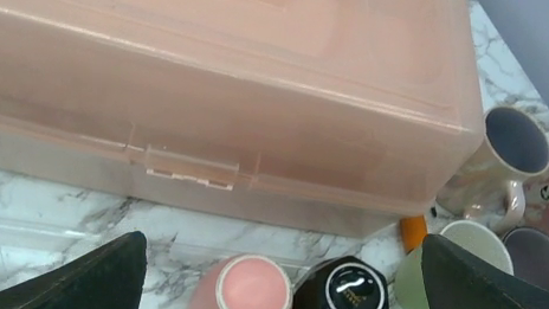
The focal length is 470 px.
1. If the black mug at [341, 304] is tapped gently on its right side as the camera sees it, so it shifts a bit, are the pink mug at [241, 303] and the black mug at [341, 304] further apart or closer together afterwards?
closer together
2. Sweeping your eyes across the image from right to left, which do you reach first, the black mug at [341, 304] or the pink mug at [241, 303]?
the black mug
